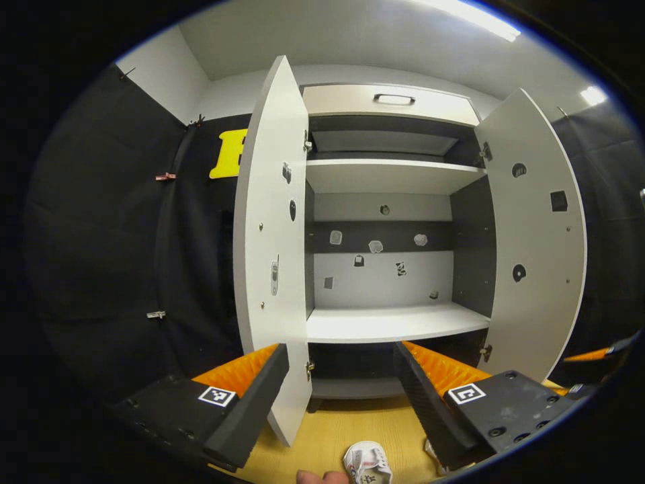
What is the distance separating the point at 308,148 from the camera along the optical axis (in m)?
0.497

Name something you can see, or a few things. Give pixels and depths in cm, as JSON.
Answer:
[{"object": "handle", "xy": [394, 96], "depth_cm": 45.5}]

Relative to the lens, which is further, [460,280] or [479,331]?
[460,280]

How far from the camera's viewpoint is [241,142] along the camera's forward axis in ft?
3.036

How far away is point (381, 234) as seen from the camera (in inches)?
27.12

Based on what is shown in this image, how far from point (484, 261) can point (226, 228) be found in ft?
3.171

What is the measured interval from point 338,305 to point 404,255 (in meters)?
0.289

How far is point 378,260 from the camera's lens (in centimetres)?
68.5

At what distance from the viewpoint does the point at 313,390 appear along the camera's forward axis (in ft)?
1.368

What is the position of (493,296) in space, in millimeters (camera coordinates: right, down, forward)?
(415, 154, 387)

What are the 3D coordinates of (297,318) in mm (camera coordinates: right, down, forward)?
(-48, 163, 377)

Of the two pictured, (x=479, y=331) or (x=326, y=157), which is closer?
(x=479, y=331)

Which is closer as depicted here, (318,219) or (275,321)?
(275,321)

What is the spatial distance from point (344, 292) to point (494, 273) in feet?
1.526

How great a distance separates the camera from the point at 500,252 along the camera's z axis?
14.63 inches

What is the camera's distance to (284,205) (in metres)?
0.331

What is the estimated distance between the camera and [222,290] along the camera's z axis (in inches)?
33.64

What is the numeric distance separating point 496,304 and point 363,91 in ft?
2.417
